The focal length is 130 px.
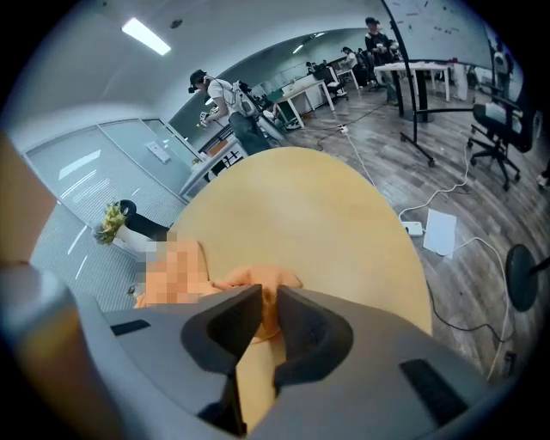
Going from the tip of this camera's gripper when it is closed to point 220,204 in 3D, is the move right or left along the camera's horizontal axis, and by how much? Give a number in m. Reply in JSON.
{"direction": "left", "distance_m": 0.136}

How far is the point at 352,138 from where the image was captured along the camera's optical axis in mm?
1332

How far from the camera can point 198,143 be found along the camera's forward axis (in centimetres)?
312.7

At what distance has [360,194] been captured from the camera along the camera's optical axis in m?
0.12

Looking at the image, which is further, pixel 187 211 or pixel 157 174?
pixel 157 174

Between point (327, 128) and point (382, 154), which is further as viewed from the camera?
point (327, 128)

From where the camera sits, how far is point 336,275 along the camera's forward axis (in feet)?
0.32

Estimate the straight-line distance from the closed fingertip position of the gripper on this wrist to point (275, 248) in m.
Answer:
0.05

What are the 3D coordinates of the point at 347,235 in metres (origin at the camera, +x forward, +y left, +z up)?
(0.111, -0.071, -0.013)

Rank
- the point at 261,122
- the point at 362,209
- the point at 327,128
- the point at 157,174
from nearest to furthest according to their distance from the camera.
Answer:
the point at 362,209 < the point at 261,122 < the point at 157,174 < the point at 327,128

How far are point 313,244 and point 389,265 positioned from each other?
0.233ft

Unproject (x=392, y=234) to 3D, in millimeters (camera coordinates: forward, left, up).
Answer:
(86, -102, -10)

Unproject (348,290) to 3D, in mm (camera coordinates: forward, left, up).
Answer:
(86, -60, -53)

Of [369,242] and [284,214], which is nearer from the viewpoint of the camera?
[369,242]

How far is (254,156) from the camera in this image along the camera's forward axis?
16.54 inches

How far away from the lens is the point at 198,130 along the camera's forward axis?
9.521 ft

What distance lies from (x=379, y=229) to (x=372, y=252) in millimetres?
22

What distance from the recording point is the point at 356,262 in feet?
0.31

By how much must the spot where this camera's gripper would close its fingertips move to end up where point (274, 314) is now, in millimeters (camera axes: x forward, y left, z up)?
(0, -9, -34)

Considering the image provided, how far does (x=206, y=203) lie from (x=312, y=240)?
1.386 feet

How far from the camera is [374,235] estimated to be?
0.10 m

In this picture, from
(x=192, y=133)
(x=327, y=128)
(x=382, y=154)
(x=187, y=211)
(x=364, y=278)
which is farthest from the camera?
(x=192, y=133)

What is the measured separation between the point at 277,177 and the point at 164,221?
1624 mm

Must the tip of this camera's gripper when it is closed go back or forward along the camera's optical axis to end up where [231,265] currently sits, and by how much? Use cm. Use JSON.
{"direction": "forward", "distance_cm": 7.3}

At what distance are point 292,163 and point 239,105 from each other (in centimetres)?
137.9

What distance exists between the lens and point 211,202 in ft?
1.32

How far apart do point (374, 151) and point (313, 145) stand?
3.009ft
